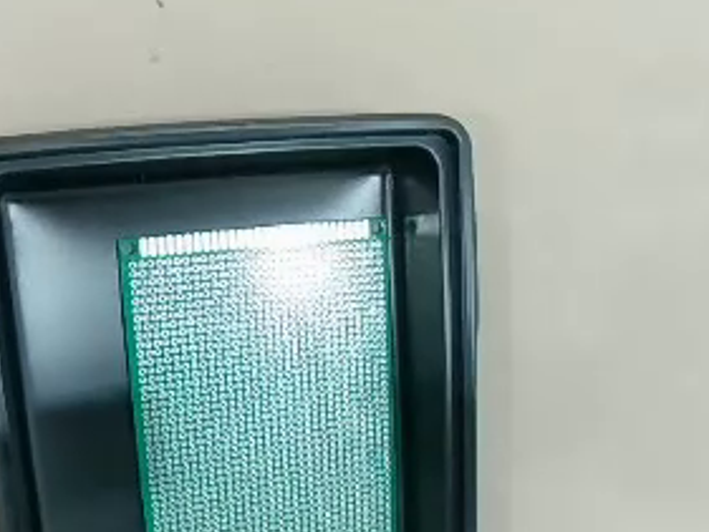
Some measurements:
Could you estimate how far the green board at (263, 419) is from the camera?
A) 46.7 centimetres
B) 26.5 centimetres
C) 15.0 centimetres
B) 26.5 centimetres
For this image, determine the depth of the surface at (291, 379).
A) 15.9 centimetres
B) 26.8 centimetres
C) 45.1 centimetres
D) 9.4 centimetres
B) 26.8 centimetres
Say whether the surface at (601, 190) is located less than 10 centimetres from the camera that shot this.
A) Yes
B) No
B) No
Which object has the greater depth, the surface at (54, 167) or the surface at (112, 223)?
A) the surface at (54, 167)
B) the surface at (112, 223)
B) the surface at (112, 223)
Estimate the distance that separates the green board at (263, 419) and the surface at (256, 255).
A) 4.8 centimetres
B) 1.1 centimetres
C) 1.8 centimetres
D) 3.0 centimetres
A) 4.8 centimetres
